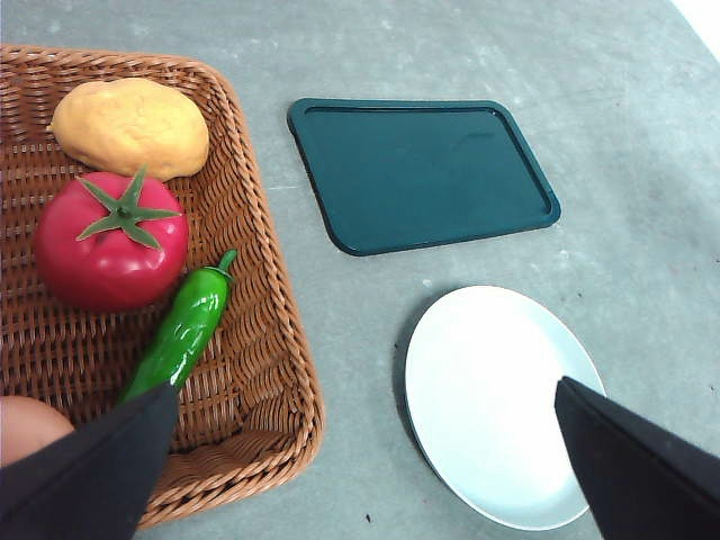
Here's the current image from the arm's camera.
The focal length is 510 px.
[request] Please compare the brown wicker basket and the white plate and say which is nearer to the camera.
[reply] the brown wicker basket
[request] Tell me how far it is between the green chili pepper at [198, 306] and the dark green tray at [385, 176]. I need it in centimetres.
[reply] about 23.1 centimeters
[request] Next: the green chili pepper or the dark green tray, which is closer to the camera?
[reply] the green chili pepper
